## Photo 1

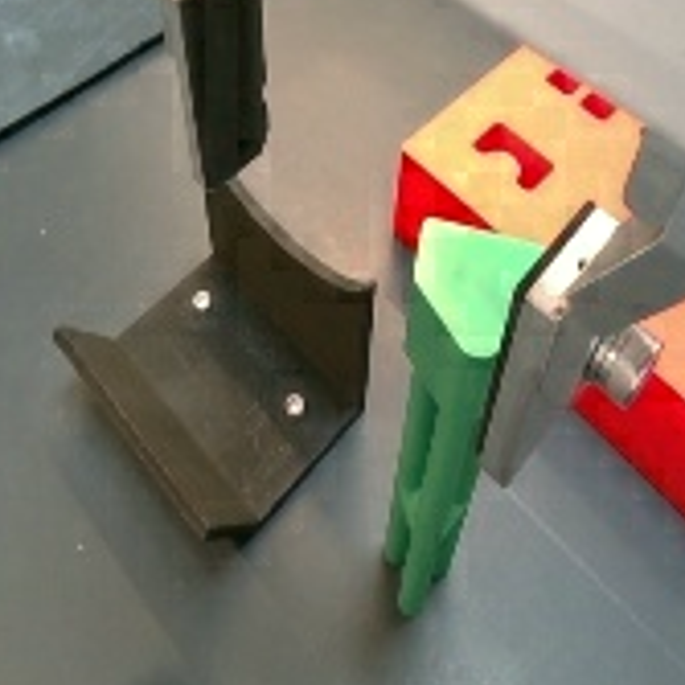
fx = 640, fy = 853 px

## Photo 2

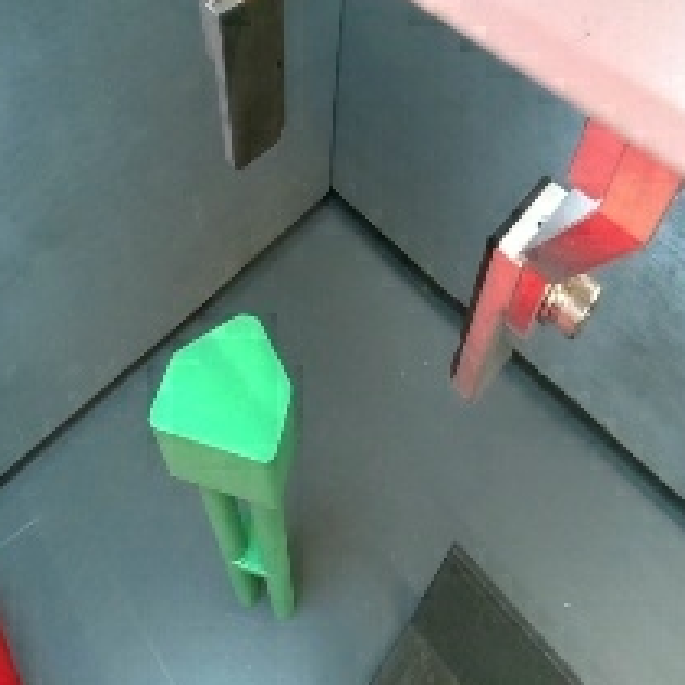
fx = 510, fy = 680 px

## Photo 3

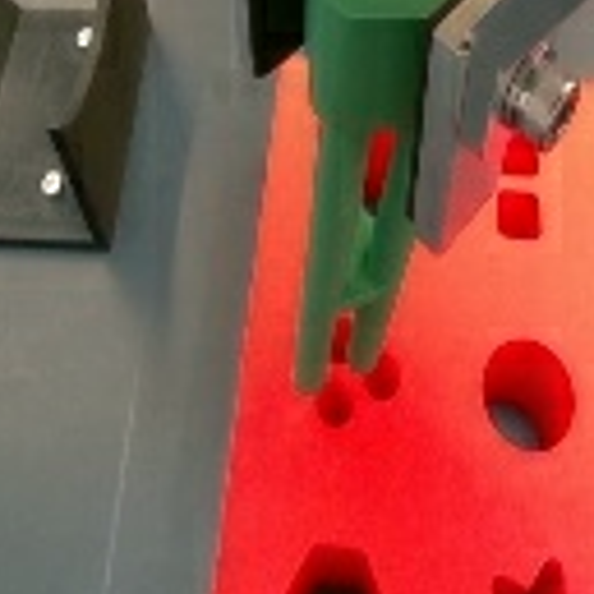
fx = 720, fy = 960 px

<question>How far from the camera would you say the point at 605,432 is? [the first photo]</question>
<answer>Roughly 33.8 centimeters from the viewpoint.</answer>
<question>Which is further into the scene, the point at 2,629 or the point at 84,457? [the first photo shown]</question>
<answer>I'd go with the point at 84,457.</answer>
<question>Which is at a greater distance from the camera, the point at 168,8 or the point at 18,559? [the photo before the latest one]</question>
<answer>The point at 168,8 is further.</answer>
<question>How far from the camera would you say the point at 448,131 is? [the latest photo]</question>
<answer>About 13.3 centimeters from the camera.</answer>
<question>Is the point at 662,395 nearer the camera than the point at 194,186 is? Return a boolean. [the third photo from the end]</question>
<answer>true</answer>
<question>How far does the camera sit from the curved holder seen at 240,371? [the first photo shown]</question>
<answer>Approximately 34.3 centimeters.</answer>
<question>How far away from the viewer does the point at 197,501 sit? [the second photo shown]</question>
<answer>Roughly 29.5 centimeters.</answer>
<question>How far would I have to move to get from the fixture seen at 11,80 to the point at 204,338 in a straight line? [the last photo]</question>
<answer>Approximately 16.7 centimeters.</answer>
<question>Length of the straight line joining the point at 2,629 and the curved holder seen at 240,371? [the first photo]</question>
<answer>They're about 14.7 centimeters apart.</answer>
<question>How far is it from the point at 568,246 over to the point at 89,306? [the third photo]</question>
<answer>They're about 22.5 centimeters apart.</answer>
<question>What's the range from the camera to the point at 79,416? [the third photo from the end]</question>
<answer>Roughly 33.4 centimeters.</answer>
